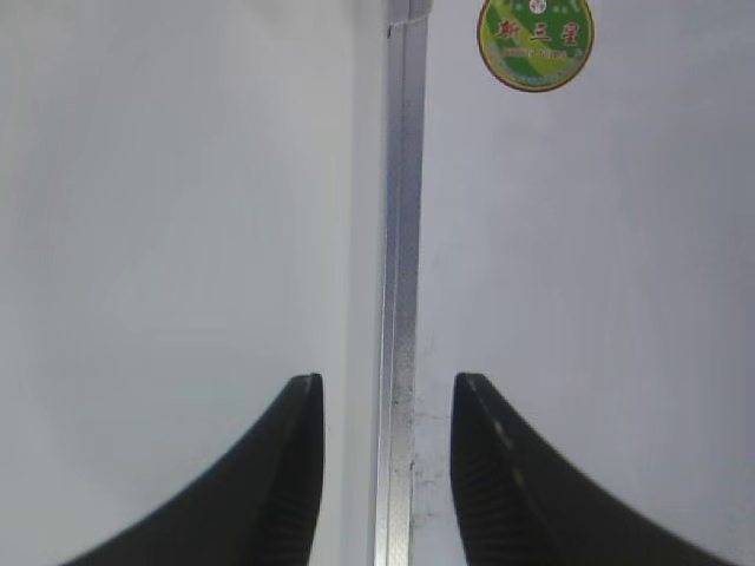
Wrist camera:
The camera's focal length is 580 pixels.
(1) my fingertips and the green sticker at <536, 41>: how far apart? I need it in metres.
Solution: roughly 0.220m
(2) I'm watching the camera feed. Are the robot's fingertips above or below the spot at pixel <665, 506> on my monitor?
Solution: above
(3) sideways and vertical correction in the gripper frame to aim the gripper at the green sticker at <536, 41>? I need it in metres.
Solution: right: 0.070m; up: 0.075m
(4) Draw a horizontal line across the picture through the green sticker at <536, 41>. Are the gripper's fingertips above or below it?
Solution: below
